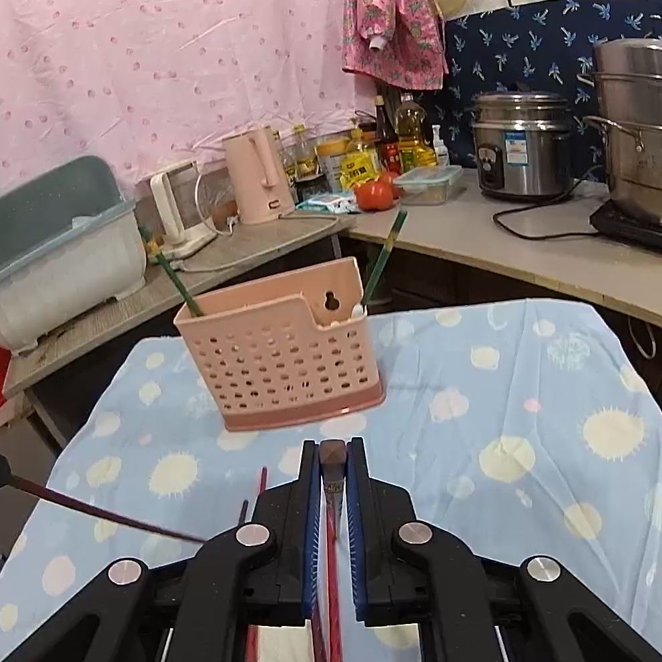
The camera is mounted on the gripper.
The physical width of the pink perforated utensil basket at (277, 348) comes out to 7.2 in.
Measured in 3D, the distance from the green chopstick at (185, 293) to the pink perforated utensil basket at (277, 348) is 4.9 in.
